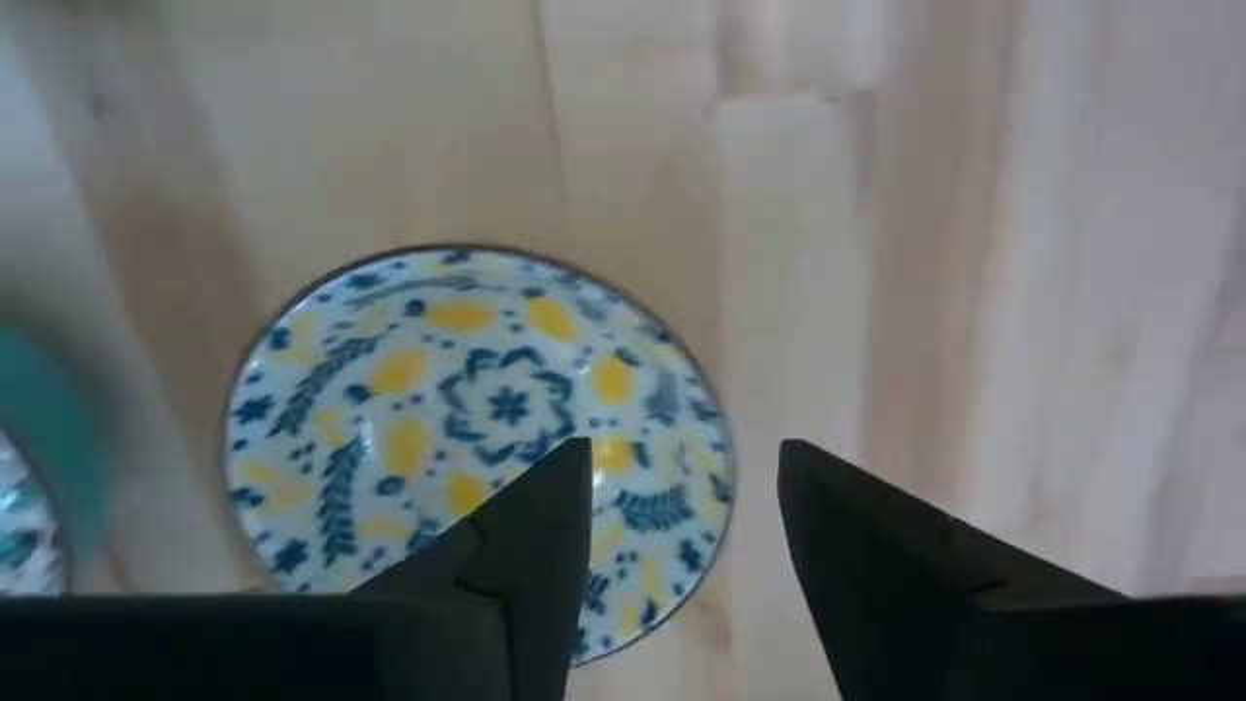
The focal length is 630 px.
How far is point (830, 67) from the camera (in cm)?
16.5
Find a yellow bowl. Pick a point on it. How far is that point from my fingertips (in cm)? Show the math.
Where the fingertips would meet: pixel (686, 463), depth ≈ 10.9 cm
Yellow bowl: pixel (477, 458), depth ≈ 19.2 cm
Forward = object depth - fingertip depth = 19.2 - 10.9 = 8.3 cm
Right of the fingertips ≈ -5.5 cm
Down from the fingertips ≈ 1.3 cm
Distance = √(forward² + right² + down²) = √(8.3² + (-5.5)² + 1.3²) = 10.0 cm
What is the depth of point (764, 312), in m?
0.190
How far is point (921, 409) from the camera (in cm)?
20.4
